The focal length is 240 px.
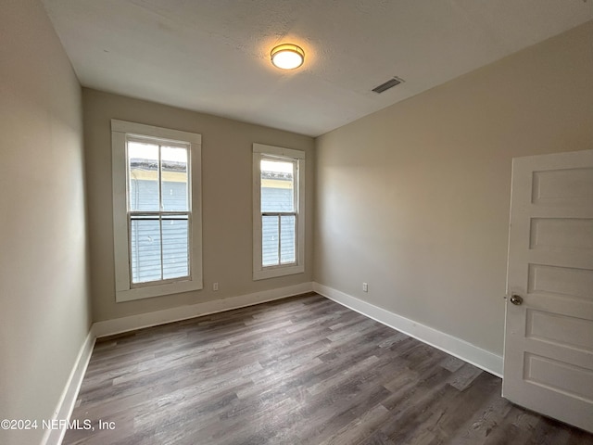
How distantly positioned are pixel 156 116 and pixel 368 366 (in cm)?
368

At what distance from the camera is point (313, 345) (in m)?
2.60

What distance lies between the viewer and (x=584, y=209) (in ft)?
5.09

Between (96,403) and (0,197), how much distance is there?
169 centimetres

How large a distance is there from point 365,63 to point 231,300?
3.36 metres

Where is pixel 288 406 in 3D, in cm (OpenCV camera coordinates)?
(-6, 138, 177)

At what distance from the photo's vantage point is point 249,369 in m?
2.20

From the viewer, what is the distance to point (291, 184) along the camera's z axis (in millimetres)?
4160

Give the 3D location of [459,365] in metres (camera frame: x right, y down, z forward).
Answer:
(1.55, 1.37, 2.26)

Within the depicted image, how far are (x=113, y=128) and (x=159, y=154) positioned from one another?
509 millimetres

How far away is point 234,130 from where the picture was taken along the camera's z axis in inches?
138

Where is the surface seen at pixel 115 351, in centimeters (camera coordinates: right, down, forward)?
(-186, 133, 244)

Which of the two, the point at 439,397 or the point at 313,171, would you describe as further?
the point at 313,171

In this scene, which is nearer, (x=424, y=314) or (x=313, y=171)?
(x=424, y=314)

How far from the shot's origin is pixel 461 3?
1516 millimetres

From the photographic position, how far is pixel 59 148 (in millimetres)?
1766

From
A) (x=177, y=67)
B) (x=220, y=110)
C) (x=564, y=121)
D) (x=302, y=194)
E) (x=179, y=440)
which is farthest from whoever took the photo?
(x=302, y=194)

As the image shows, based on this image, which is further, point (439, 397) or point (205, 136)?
point (205, 136)

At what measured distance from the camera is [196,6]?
154cm

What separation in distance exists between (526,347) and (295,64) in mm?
2889

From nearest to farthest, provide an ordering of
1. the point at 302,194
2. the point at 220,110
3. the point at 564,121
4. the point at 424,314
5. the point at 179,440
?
the point at 179,440
the point at 564,121
the point at 424,314
the point at 220,110
the point at 302,194

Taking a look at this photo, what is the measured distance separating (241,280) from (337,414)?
2.30m

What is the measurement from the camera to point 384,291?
3127 mm
